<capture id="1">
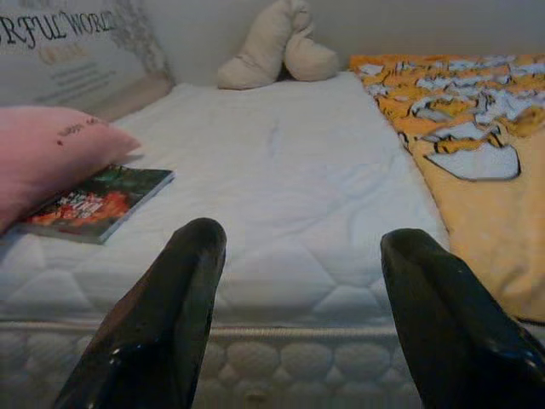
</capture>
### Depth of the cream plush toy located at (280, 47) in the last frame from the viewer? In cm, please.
Approximately 127.9 centimeters.

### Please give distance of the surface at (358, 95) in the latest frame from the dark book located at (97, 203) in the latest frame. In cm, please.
Approximately 77.1 centimeters.

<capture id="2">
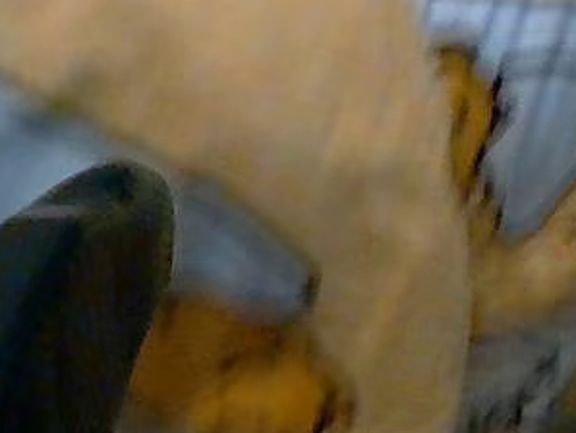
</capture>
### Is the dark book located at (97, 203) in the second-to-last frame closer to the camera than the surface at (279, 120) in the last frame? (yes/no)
No.

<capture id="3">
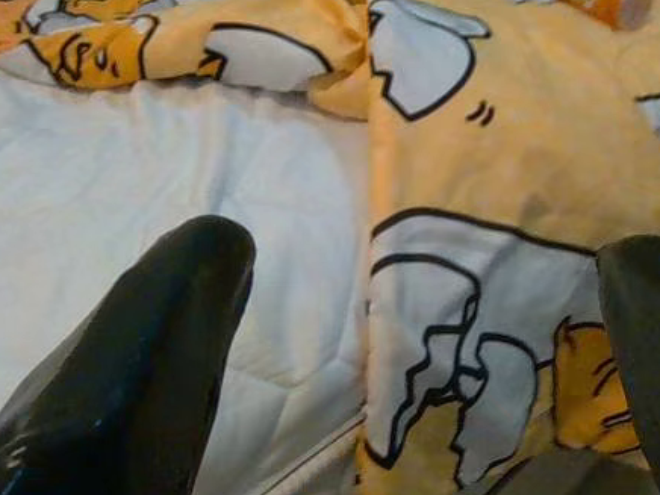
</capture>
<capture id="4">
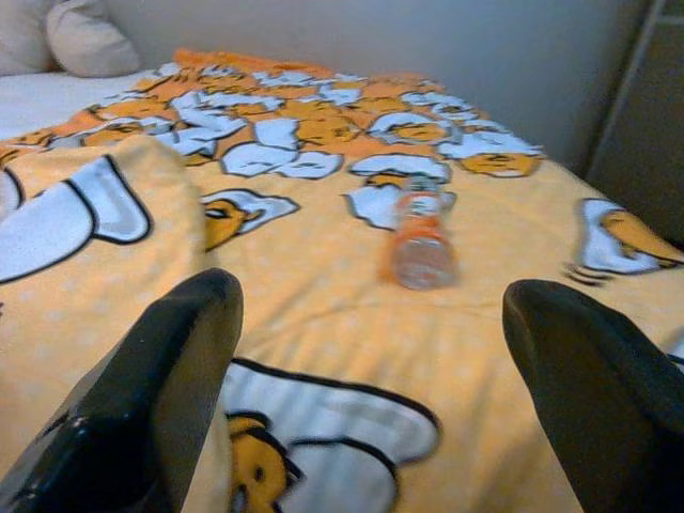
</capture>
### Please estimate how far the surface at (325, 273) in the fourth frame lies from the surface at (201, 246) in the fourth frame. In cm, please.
Approximately 11.1 centimeters.

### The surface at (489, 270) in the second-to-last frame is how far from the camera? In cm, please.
Approximately 39.5 centimeters.

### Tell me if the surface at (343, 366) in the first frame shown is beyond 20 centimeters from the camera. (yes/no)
Yes.

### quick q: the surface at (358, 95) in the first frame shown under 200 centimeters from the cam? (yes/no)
Yes.

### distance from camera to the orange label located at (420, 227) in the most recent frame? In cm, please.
Approximately 40.3 centimeters.

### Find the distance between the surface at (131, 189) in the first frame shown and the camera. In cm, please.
Approximately 57.7 centimeters.

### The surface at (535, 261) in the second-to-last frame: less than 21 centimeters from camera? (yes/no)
No.

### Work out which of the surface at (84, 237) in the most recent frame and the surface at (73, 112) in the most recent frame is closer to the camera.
The surface at (84, 237) in the most recent frame.

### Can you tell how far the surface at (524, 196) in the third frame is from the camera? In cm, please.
Approximately 40.9 centimeters.

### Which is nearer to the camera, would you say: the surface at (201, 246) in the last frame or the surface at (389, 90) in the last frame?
The surface at (201, 246) in the last frame.

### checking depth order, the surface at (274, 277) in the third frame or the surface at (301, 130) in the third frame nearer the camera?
The surface at (274, 277) in the third frame.

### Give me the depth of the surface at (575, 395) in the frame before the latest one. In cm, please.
Approximately 49.1 centimeters.

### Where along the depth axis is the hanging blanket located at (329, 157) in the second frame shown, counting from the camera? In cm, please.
Approximately 36.3 centimeters.

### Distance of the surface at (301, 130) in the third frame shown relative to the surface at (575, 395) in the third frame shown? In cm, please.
Approximately 30.1 centimeters.

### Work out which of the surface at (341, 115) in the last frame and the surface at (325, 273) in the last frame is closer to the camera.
The surface at (325, 273) in the last frame.

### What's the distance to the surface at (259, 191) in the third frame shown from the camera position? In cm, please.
Approximately 41.3 centimeters.

